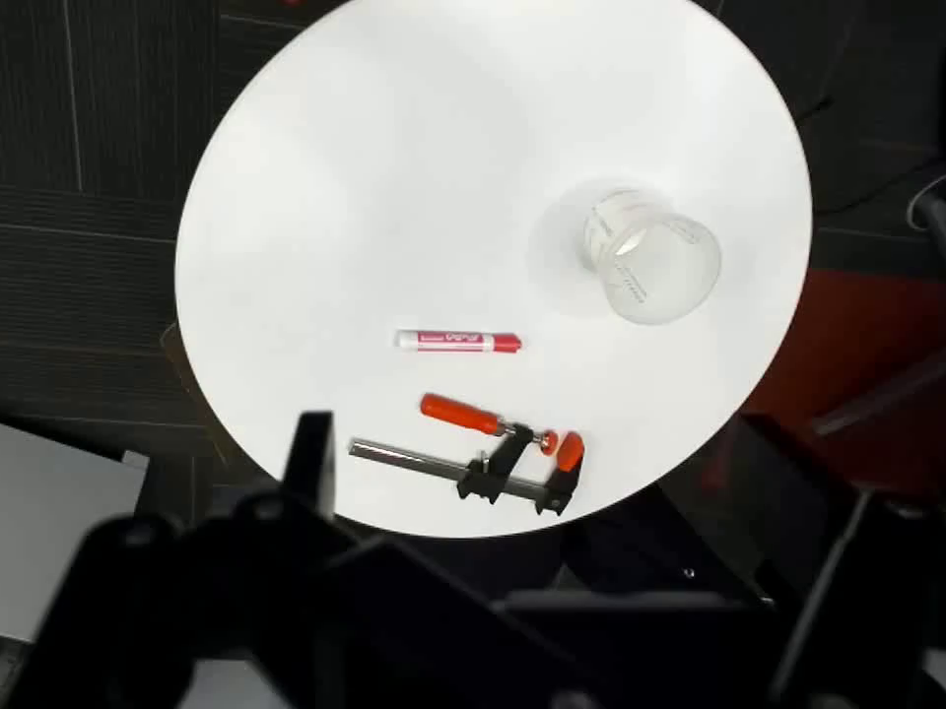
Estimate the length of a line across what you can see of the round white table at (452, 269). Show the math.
Actual size ≈ 60.0 cm
Edges: (174, 269), (806, 269)
Size in pixels = 806 - 174 = 632 px
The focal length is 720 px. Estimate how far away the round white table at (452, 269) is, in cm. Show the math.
Distance from the camera = focal length × actual size / size in pixels = 720 × 60.0 / 632 = 68.4 cm
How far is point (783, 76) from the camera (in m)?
1.348
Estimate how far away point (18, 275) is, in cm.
135.3
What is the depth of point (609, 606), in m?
0.097
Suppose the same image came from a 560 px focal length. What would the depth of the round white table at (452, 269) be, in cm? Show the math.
Distance from the camera = focal length × actual size / size in pixels = 560 × 60.0 / 632 = 53.2 cm
